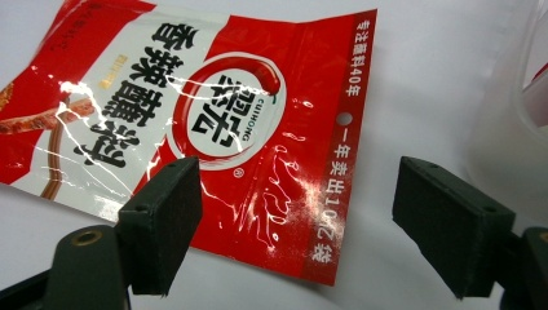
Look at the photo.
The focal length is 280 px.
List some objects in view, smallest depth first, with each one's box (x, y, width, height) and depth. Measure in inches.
1. translucent plastic cup: [468, 0, 80, 226]; 4.2 in
2. red seasoning packet: [0, 0, 376, 285]; 6.3 in

